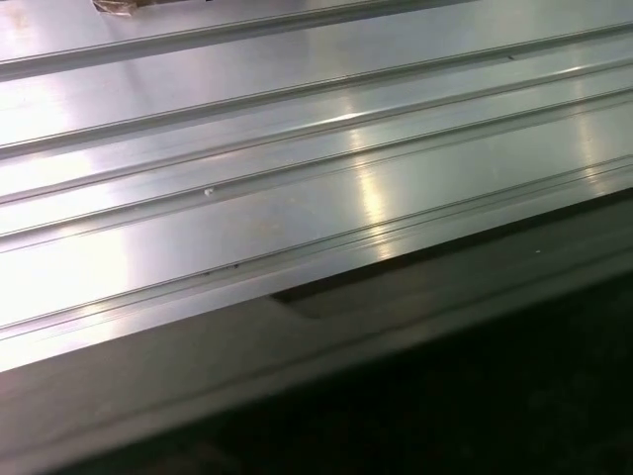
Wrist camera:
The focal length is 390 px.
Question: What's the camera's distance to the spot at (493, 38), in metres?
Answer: Relative to the camera, the spot at (493, 38) sits at a depth of 0.22 m.

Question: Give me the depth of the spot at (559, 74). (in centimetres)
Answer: In this image, the depth of the spot at (559, 74) is roughly 23 cm.

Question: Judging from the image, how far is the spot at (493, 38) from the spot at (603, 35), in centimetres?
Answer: The segment joining the spot at (493, 38) and the spot at (603, 35) has a length of 8 cm.

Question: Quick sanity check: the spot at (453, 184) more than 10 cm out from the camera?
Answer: Yes.

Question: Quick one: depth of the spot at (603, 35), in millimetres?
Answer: From where the picture was taken, the spot at (603, 35) is about 236 mm away.

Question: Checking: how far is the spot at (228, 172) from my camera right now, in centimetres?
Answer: The camera sees the spot at (228, 172) at a depth of 20 cm.

